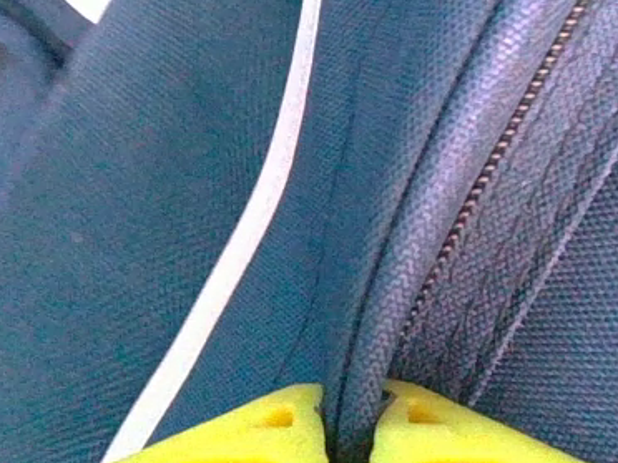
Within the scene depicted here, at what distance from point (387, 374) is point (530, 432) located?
0.066 ft

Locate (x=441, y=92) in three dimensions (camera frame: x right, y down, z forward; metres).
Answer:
(0.016, -0.017, 0.077)

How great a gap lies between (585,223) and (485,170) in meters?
0.017

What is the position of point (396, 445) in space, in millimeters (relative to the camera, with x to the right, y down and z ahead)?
(10, 23, 72)

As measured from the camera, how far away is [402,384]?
0.088m

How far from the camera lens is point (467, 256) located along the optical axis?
3.33 inches

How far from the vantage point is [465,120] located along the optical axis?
76 mm

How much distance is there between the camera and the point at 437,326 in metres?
0.087

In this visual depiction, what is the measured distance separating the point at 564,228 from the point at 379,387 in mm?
32

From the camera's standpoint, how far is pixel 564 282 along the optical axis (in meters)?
0.086

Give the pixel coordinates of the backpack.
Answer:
(191, 201)

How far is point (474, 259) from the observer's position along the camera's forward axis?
85 mm

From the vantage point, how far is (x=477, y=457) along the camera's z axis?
0.233 feet

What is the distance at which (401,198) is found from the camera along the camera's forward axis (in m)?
0.078
